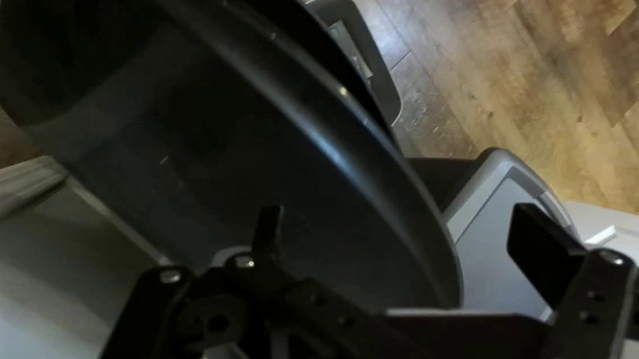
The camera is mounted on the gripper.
In three-dimensional space, how far apart are the point at (411, 147) and the point at (424, 150)?
Options: 5 cm | 3 cm
Answer: 5 cm
Say which is nearer to the lens: the point at (409, 46) or the point at (586, 155).
Options: the point at (586, 155) | the point at (409, 46)
Answer: the point at (409, 46)
Estimate the distance from the camera to the point at (563, 215).
Options: 29 cm | 58 cm | 224 cm | 114 cm
Answer: 58 cm
Would the point at (30, 152) be more than 60 cm from the camera in this shot?
Options: No | Yes
Answer: Yes
Need depth of the point at (464, 325) from the camera.
Options: 16 cm | 47 cm | 27 cm | 9 cm
Answer: 9 cm
